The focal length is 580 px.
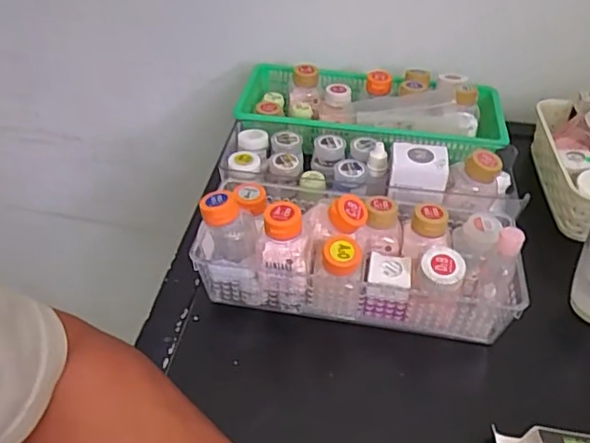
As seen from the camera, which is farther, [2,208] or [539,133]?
[2,208]

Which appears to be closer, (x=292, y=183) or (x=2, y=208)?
(x=292, y=183)

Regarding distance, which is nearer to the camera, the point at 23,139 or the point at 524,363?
the point at 524,363

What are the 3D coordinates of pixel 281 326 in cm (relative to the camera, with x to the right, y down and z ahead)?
(-1.1, 8.9, 49.6)

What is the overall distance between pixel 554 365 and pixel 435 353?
0.111 meters

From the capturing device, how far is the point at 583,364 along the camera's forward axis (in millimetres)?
507

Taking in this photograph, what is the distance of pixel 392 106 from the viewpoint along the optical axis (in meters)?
0.608

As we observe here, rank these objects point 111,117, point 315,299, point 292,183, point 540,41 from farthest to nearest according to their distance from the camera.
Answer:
point 111,117, point 540,41, point 292,183, point 315,299

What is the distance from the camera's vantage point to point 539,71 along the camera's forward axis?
27.14 inches

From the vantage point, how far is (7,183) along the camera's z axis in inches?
36.61

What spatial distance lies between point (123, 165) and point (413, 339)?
1.823 ft

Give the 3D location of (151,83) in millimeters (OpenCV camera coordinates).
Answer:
(-193, -185, 782)

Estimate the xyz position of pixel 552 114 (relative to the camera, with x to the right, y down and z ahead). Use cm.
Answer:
(29.4, -12.2, 66.5)

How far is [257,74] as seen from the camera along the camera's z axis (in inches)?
26.52

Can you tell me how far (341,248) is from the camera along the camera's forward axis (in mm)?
450

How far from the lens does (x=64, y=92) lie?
2.654ft

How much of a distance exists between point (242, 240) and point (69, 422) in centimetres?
20.1

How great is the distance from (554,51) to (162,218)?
0.608m

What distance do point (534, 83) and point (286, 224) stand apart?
0.438 meters

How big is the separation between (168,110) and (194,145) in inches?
2.39

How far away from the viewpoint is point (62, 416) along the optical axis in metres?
0.355

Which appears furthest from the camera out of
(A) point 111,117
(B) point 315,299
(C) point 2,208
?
(C) point 2,208

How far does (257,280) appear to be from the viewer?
18.58 inches
